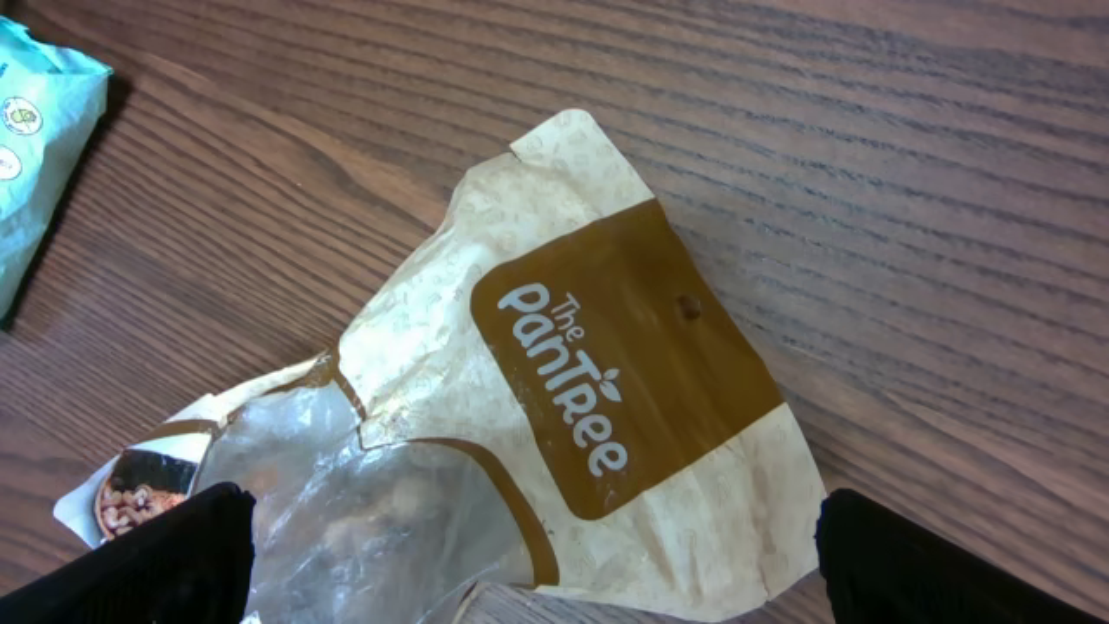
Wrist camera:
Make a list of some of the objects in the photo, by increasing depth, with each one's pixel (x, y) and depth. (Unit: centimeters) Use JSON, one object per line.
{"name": "brown paper food bag", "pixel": [550, 396], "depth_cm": 13.9}
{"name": "light blue packet", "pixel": [52, 99], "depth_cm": 19.8}

